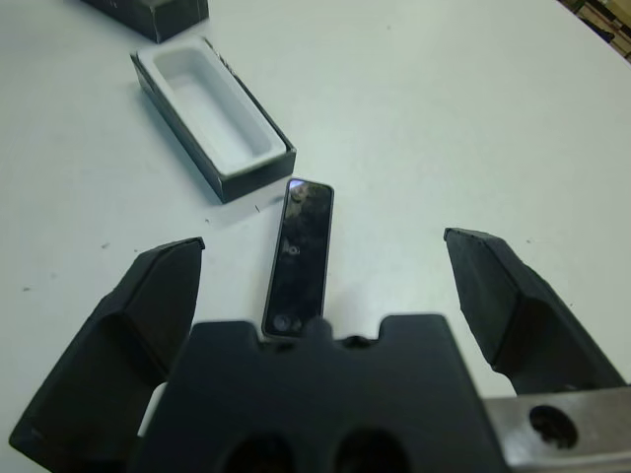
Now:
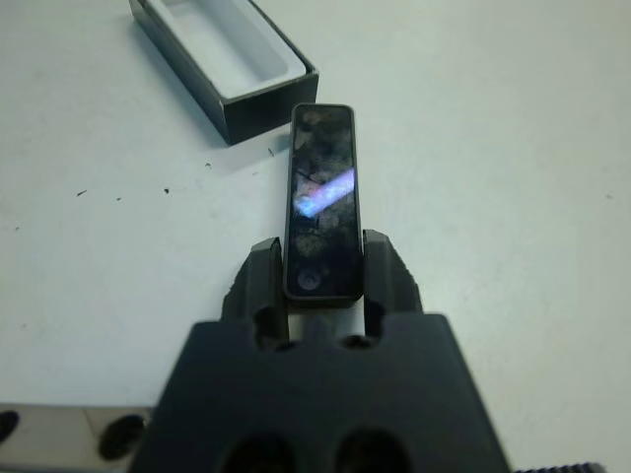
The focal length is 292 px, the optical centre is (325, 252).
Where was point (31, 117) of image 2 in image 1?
[57, 178]
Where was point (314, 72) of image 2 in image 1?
[292, 150]
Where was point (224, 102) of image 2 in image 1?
[221, 179]
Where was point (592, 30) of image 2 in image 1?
[529, 88]
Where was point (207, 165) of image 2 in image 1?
[206, 220]
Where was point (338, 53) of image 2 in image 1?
[312, 121]
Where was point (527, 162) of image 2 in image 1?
[458, 214]
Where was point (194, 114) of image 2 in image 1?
[195, 177]
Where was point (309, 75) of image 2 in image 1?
[288, 153]
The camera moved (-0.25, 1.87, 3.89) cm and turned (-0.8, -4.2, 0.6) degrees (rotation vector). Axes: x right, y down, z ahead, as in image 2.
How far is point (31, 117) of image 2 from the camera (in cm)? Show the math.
Same point in image 1: (57, 178)
Lens distortion: too large to triangulate
Depth ≈ 12.1 cm
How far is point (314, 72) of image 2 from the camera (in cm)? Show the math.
Same point in image 1: (292, 150)
Lens distortion: small
With the camera's turn undone = (292, 150) rotated by (0.8, 4.2, -0.6) degrees = (312, 146)
Parallax in y = 146 − 72 = 74 px
Pixels from centre = 146 − 252 = -106 px
Depth = (focal length × move down − pixels from centre × move ahead) ÷ parallax = (292 × 1.87 − (-106) × 3.89) ÷ 74 = (546.04 − (-412.34)) ÷ 74 = 958.38 ÷ 74 = 13.0 cm
